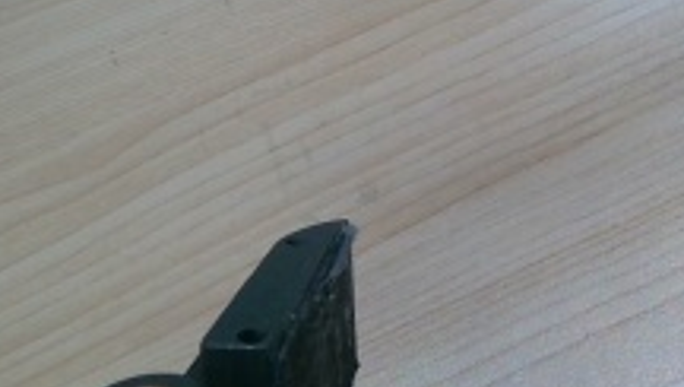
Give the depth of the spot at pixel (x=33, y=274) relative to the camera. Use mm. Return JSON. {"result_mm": 205}
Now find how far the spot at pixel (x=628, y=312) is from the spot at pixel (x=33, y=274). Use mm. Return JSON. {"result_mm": 159}
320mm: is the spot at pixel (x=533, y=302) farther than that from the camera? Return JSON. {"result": false}
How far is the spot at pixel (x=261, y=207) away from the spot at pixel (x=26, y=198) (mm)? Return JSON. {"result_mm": 77}
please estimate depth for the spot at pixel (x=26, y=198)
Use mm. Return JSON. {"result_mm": 224}
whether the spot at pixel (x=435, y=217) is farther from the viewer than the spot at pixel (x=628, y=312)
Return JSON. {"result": true}
